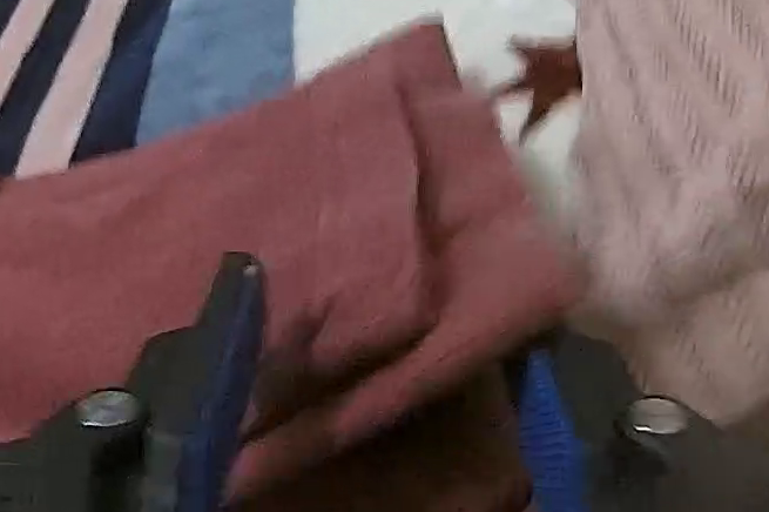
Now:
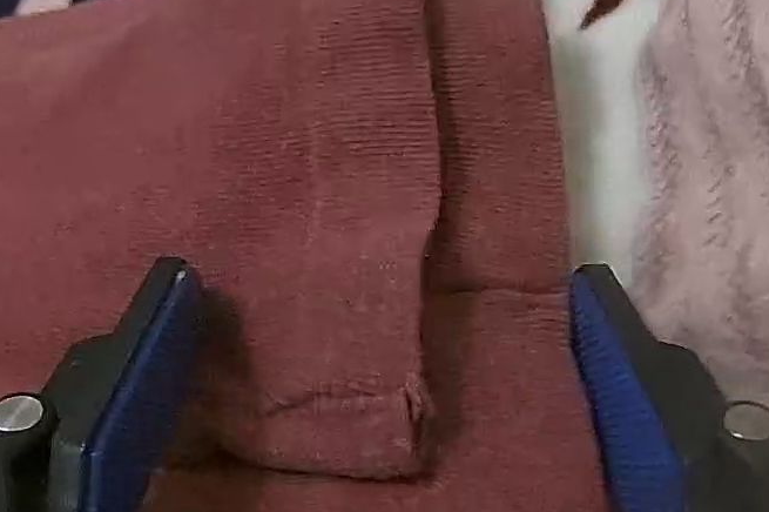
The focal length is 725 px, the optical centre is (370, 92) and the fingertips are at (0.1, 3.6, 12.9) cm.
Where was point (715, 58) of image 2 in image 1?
[624, 133]
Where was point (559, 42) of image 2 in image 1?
[504, 151]
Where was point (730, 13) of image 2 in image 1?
[632, 102]
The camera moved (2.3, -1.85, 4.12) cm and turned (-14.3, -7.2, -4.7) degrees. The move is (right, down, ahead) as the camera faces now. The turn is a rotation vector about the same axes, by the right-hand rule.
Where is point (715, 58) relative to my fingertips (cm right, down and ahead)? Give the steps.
In image 1: (624, 133)
Lens distortion: too large to triangulate
Depth by eye ≈ 11.5 cm
Right of the camera ≈ 6.0 cm
Down from the camera ≈ -0.6 cm
Offset = (right, down, depth) − fingertips = (6.0, -0.6, 11.5) − (0.1, 3.6, 12.9) = (5.9, -4.2, -1.4) cm
Would closing now pinch that exact spot? no
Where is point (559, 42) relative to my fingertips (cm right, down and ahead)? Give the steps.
In image 1: (504, 151)
Lens distortion: small
Corrected for the turn = (504, 151) rotated by (14.3, 7.2, 4.7) degrees = (605, -17)
Parallax in y = -17 − 42 = -59 px
Pixels from centre = -17 − 92 = -109 px
Depth = (focal length × move down − pixels from centre × move ahead) / parallax = (725 × (-1.85) − (-109) × 4.12) / (-59) = (-1341.25 − (-449.08)) / (-59) = -892.17 / (-59) = 15.1 cm
Right of the camera = (x − centre x) × depth / focal length = (559 − 370) × 15.1 / 725 = 3.9 cm
Down from the camera = (y − centre y) × depth / focal length = (42 − 92) × 15.1 / 725 = -1.0 cm
Offset = (right, down, depth) − fingertips = (3.9, -1.0, 15.1) − (0.1, 3.6, 12.9) = (3.8, -4.6, 2.2) cm
Would closing now pinch that exact spot? no
